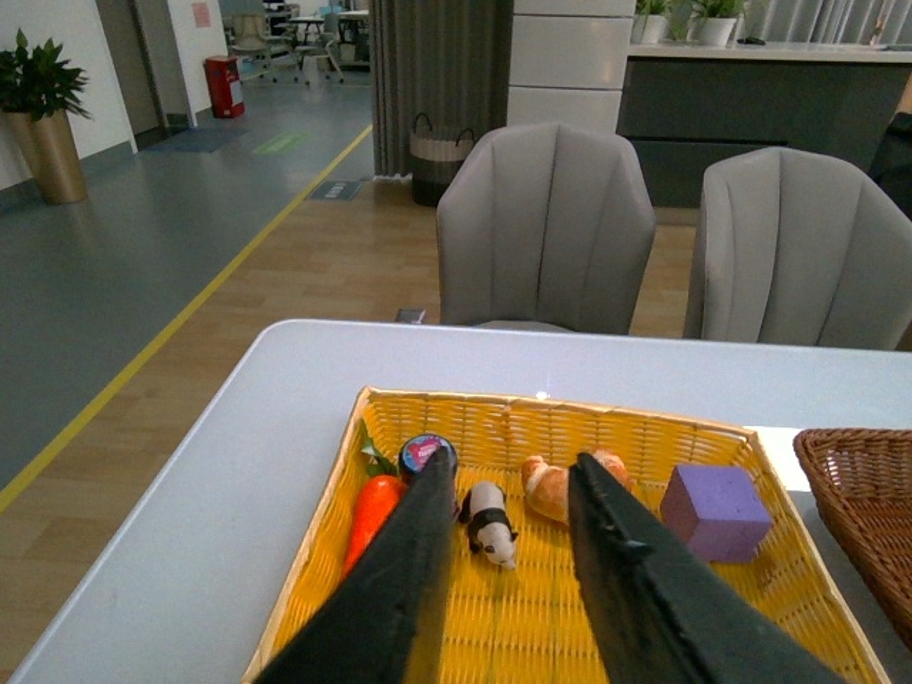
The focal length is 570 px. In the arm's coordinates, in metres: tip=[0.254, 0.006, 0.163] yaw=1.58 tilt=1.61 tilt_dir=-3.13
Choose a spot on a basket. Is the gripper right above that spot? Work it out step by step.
Basket: pixel (517, 626)
Spot straight below the gripper: below the image
Error right in the image ≈ 0.050 m
Error up in the image ≈ 0.197 m
Image right, in the arm's axes = (cos(yaw), sin(yaw)) = (cos(1.58), sin(1.58)) = (-0.009, 1.000)
Image up, in the arm's axes = (-sin(yaw), cos(yaw)) = (-1.000, -0.009)
Move = error right * image right + error up * image up = 0.050 * (-0.009, 1.000) + 0.197 * (-1.000, -0.009) = (-0.197, 0.048) m
New position = tip + move = (0.254, 0.006) + (-0.197, 0.048) = (0.057, 0.054) m
Distance to move = sqrt((-0.197)^2 + 0.048^2) = 0.203 m
Lined up (within 0.02 m)? 0.203 >= 0.02, so no
